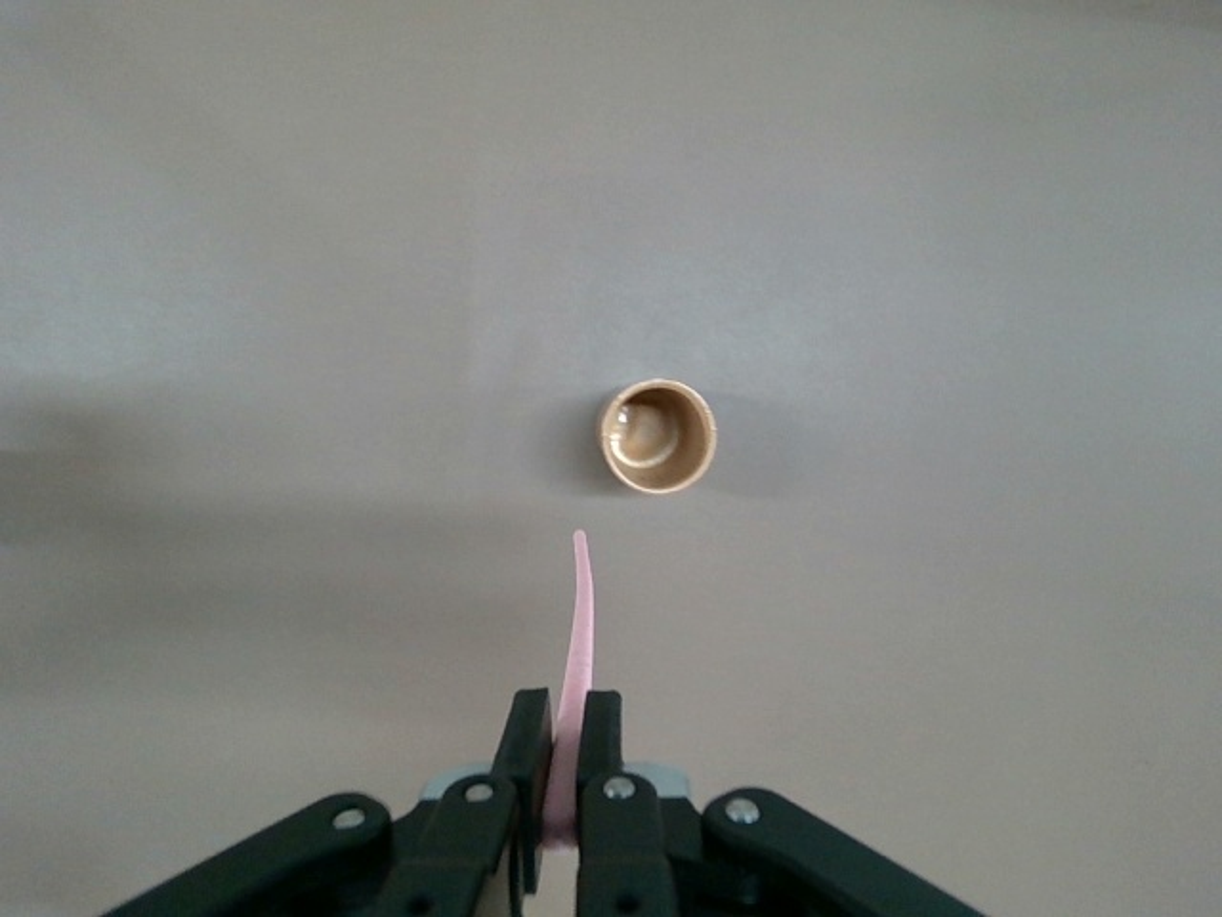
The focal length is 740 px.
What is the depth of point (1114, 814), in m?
0.68
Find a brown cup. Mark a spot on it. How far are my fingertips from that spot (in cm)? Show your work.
Where the fingertips would meet: at (567, 730), depth ~ 16.4 cm
Brown cup: at (655, 428), depth ~ 62.5 cm
Forward = object depth - fingertip depth = 62.5 - 16.4 = 46.1 cm
Right of the fingertips ~ 4.4 cm
Down from the fingertips ~ -8.7 cm
Distance = sqrt(forward**2 + right**2 + down**2) = sqrt(46.1**2 + 4.4**2 + (-8.7)**2) = 47.1 cm
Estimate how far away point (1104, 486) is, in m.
0.65
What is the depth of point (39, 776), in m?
0.64
